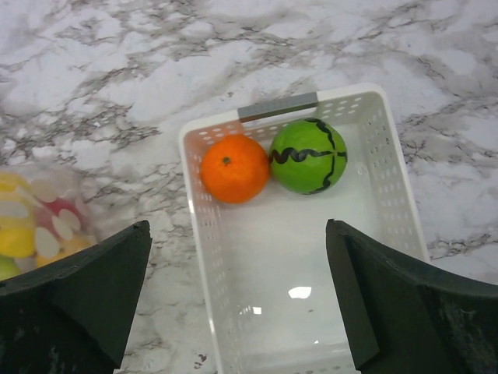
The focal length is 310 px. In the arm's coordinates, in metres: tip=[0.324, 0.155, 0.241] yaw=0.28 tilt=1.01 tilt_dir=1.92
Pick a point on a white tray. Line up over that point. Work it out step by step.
White tray: at (275, 321)
Where the gripper would land: (268, 231)
Error right in the picture: about 0.006 m
Error up in the picture: about -0.106 m
Picture right, in the arm's axes = (cos(yaw), sin(yaw)) = (cos(0.28), sin(0.28)) = (0.961, 0.276)
Picture up, in the arm's axes = (-sin(yaw), cos(yaw)) = (-0.276, 0.961)
Move = error right * picture right + error up * picture up = 0.006 * (0.961, 0.276) + (-0.106) * (-0.276, 0.961) = (0.035, -0.100) m
Goal = tip + move = (0.324, 0.155) + (0.035, -0.100) = (0.359, 0.055) m
Length of the move = sqrt(0.035^2 + (-0.100)^2) = 0.106 m
Lined up already (within 0.02 m)? 0.106 >= 0.02, so no
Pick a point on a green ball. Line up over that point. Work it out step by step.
Green ball: at (308, 155)
Where the gripper would land: (268, 231)
Error right in the picture: about 0.045 m
Error up in the picture: about 0.069 m
Picture right, in the arm's axes = (cos(yaw), sin(yaw)) = (cos(0.28), sin(0.28)) = (0.961, 0.276)
Picture up, in the arm's axes = (-sin(yaw), cos(yaw)) = (-0.276, 0.961)
Move = error right * picture right + error up * picture up = 0.045 * (0.961, 0.276) + 0.069 * (-0.276, 0.961) = (0.024, 0.079) m
Goal = tip + move = (0.324, 0.155) + (0.024, 0.079) = (0.348, 0.234) m
Length of the move = sqrt(0.024^2 + 0.079^2) = 0.083 m
Lined up already (within 0.02 m)? 0.083 >= 0.02, so no
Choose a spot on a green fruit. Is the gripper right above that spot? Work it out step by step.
Green fruit: at (9, 269)
Where the gripper would land: (268, 231)
Error right in the picture: about -0.223 m
Error up in the picture: about -0.031 m
Picture right, in the arm's axes = (cos(yaw), sin(yaw)) = (cos(0.28), sin(0.28)) = (0.961, 0.276)
Picture up, in the arm's axes = (-sin(yaw), cos(yaw)) = (-0.276, 0.961)
Move = error right * picture right + error up * picture up = -0.223 * (0.961, 0.276) + (-0.031) * (-0.276, 0.961) = (-0.206, -0.091) m
Goal = tip + move = (0.324, 0.155) + (-0.206, -0.091) = (0.118, 0.064) m
Length of the move = sqrt((-0.206)^2 + (-0.091)^2) = 0.225 m
Lined up (within 0.02 m)? 0.225 >= 0.02, so no
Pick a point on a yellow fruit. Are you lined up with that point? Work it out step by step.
Yellow fruit: at (16, 239)
Where the gripper would land: (268, 231)
Error right in the picture: about -0.224 m
Error up in the picture: about -0.006 m
Picture right, in the arm's axes = (cos(yaw), sin(yaw)) = (cos(0.28), sin(0.28)) = (0.961, 0.276)
Picture up, in the arm's axes = (-sin(yaw), cos(yaw)) = (-0.276, 0.961)
Move = error right * picture right + error up * picture up = -0.224 * (0.961, 0.276) + (-0.006) * (-0.276, 0.961) = (-0.214, -0.068) m
Goal = tip + move = (0.324, 0.155) + (-0.214, -0.068) = (0.110, 0.087) m
Length of the move = sqrt((-0.214)^2 + (-0.068)^2) = 0.225 m
Lined up (within 0.02 m)? 0.225 >= 0.02, so no
